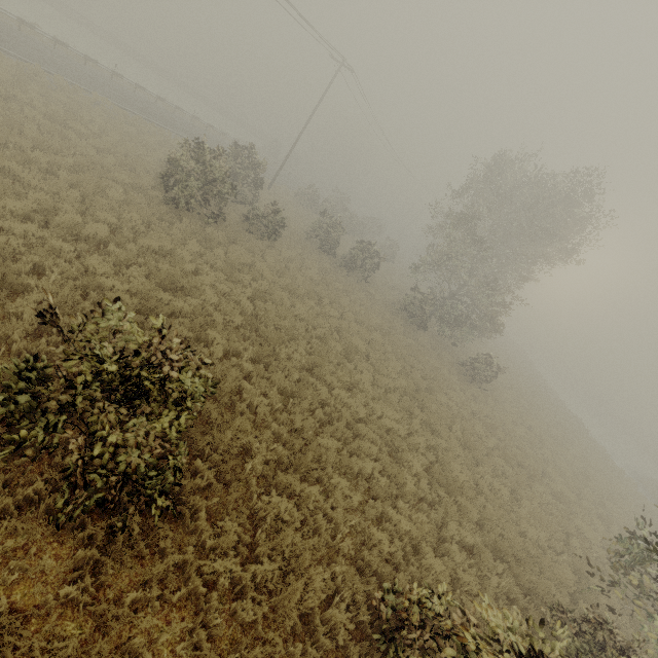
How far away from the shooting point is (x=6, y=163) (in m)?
9.45

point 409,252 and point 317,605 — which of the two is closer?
point 317,605

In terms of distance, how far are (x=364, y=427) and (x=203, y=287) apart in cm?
673

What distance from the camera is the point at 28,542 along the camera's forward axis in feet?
14.0

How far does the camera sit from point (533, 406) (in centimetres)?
2611

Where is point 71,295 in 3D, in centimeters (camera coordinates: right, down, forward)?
(-589, -76, 753)

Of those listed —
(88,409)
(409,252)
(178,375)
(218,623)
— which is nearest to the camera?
(88,409)

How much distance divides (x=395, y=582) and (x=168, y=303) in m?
8.63

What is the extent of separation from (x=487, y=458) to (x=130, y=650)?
13135mm

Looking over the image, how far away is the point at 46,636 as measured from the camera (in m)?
3.79

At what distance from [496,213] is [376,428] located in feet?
63.2

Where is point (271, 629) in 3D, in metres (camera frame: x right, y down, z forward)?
(-0.81, 4.28, 4.68)

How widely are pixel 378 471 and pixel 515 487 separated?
8101 millimetres

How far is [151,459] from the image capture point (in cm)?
398

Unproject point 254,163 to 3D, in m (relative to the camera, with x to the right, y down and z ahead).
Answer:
(-4.52, -10.02, 19.97)

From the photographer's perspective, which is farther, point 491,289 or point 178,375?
point 491,289

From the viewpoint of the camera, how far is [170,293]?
31.2 feet

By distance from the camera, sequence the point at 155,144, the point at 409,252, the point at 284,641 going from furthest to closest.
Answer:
the point at 409,252
the point at 155,144
the point at 284,641

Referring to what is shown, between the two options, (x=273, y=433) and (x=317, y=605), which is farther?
(x=273, y=433)

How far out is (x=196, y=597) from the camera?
487 centimetres

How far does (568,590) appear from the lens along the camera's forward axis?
33.5 ft
